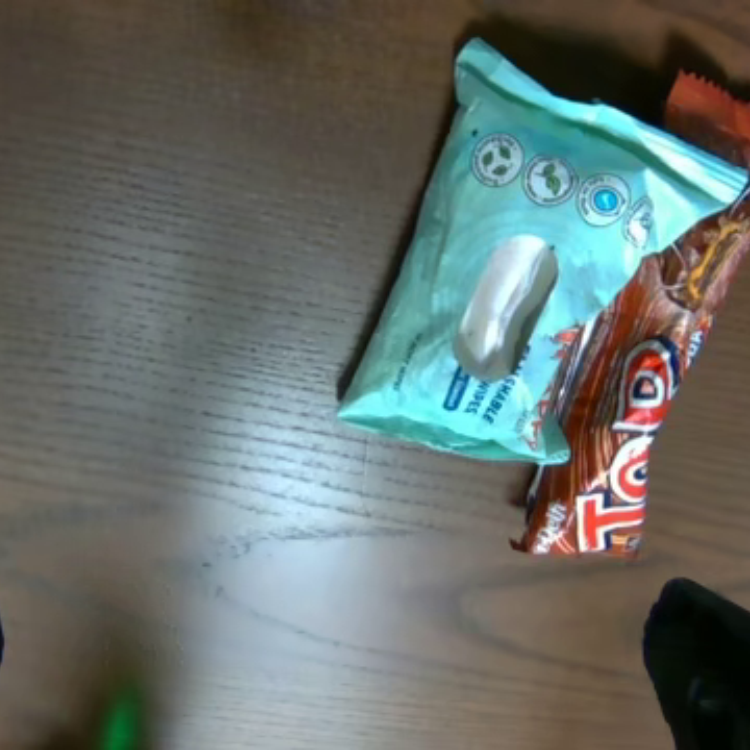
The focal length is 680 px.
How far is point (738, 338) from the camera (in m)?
0.24
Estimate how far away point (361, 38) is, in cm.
19.4
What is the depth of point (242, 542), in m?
0.28
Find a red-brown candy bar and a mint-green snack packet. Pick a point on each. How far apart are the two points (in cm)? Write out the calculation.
Red-brown candy bar: pixel (651, 417), depth ~ 21.8 cm
Mint-green snack packet: pixel (526, 263), depth ~ 18.8 cm
Gap in the image plane ~ 6.7 cm
Depth gap = 21.8 - 18.8 = 3.0 cm
Distance = sqrt(gap in the image plane**2 + depth gap**2) = sqrt(6.7**2 + 3.0**2) = 7.3 cm
